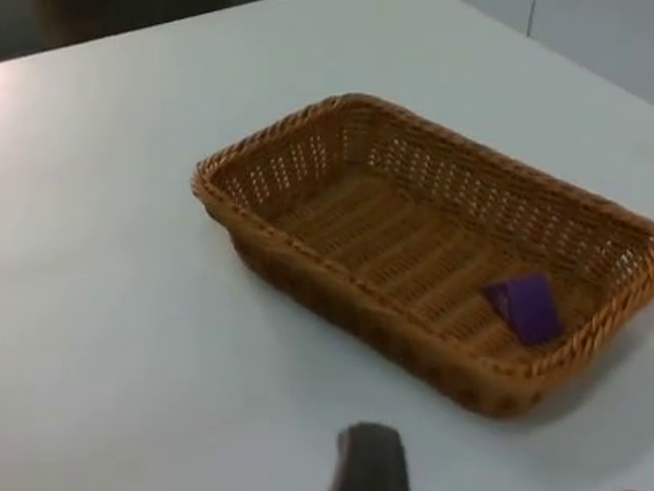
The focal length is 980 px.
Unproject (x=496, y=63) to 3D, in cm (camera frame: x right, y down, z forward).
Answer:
(16.8, -18.1, 98.3)

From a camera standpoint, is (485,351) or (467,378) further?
(485,351)

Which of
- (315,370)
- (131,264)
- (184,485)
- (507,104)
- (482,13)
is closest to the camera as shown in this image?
(184,485)

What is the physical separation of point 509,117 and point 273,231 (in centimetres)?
35.0

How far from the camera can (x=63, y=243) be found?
28.20 inches

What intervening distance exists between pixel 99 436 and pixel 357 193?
296mm

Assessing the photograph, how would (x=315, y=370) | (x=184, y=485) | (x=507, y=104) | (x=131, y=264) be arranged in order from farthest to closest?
(x=507, y=104), (x=131, y=264), (x=315, y=370), (x=184, y=485)

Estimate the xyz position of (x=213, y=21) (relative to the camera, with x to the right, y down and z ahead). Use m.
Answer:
(-0.119, -0.237, 1.034)

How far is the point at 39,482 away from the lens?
54.5cm

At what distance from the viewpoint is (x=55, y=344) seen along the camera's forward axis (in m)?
0.631

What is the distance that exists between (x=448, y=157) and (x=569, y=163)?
151mm

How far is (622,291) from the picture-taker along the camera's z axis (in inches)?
23.74

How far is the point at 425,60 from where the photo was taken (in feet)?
3.223

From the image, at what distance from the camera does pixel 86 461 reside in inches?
21.97

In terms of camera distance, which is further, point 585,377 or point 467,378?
point 585,377

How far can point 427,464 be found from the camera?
0.570m

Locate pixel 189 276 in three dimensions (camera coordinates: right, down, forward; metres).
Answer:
(-0.097, 0.022, 0.692)

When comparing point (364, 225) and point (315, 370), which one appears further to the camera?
point (364, 225)

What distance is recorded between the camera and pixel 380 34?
1029mm

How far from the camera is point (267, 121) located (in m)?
0.871

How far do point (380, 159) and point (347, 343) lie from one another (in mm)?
191

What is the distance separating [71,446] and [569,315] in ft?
1.085

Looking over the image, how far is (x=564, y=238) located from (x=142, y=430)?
0.318 meters
